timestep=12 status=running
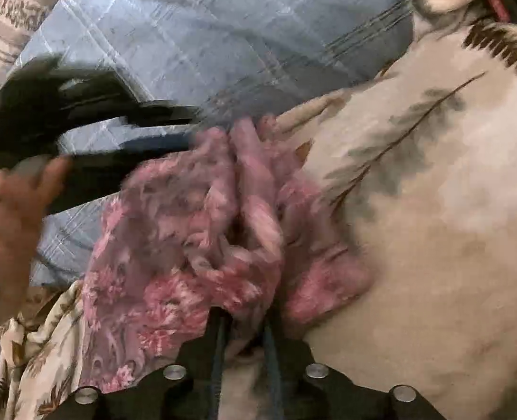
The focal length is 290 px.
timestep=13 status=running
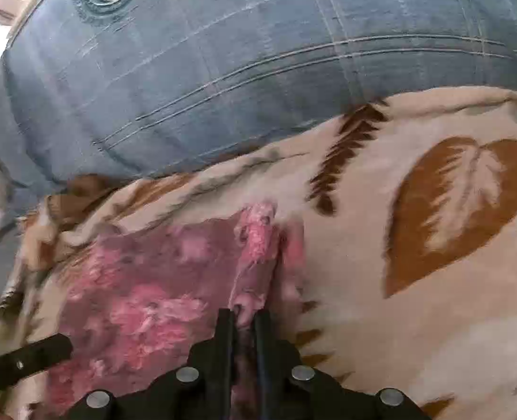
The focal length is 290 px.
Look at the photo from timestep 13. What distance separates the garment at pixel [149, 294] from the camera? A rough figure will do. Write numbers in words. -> Seventeen centimetres
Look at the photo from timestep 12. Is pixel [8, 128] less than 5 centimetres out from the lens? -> Nope
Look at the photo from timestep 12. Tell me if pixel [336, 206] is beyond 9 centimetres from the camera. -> Yep
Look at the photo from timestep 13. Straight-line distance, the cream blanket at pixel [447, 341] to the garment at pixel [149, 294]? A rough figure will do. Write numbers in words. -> Seventeen centimetres
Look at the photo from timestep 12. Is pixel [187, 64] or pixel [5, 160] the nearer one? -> Pixel [5, 160]
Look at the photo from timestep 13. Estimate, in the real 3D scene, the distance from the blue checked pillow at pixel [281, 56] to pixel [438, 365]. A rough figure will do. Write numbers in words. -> Thirty-one centimetres
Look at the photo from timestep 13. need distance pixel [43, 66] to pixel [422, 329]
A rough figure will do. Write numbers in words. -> Fifty-eight centimetres
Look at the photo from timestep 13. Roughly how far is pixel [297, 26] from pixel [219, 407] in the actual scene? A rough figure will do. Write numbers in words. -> Thirty-three centimetres
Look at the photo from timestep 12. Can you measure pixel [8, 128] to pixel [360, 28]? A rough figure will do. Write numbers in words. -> Thirty-seven centimetres
